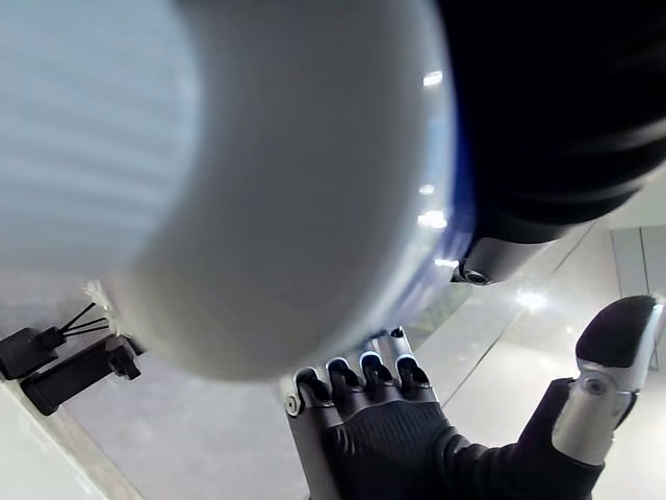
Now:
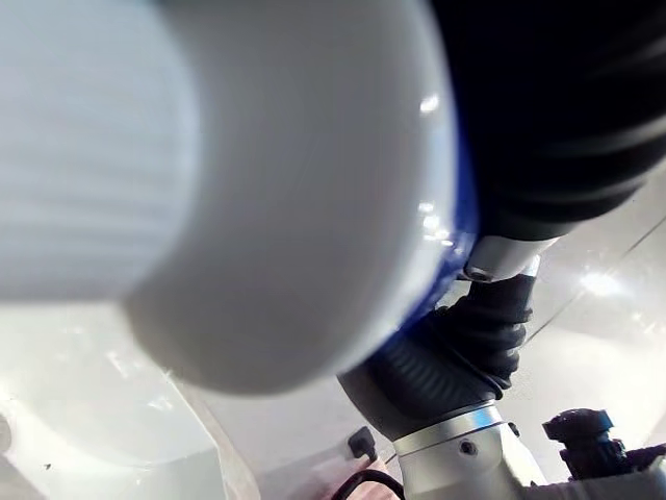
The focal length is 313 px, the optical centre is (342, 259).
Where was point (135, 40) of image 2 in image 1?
out of view
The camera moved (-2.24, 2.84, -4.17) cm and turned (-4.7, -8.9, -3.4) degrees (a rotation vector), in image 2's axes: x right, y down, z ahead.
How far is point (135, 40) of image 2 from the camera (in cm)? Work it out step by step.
Same point in image 1: out of view, so can't triangulate
Depth by eye ≈ 6.8 cm
